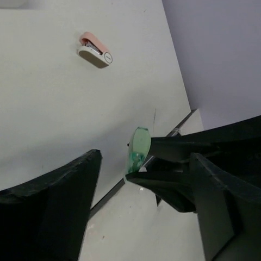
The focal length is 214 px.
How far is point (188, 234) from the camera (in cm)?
66.1
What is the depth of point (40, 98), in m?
0.311
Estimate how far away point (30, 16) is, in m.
0.309
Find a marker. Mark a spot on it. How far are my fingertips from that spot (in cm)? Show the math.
Where the fingertips would meet: at (143, 156), depth: about 14.9 cm
Marker: at (139, 149), depth: about 14.7 cm
Ahead = object depth - fingertip depth = 14.7 - 14.9 = -0.2 cm
Right of the fingertips: about -0.3 cm
Down from the fingertips: about -0.5 cm
Total distance = sqrt(ahead^2 + right^2 + down^2) = sqrt((-0.2)^2 + (-0.3)^2 + (-0.5)^2) = 0.6 cm
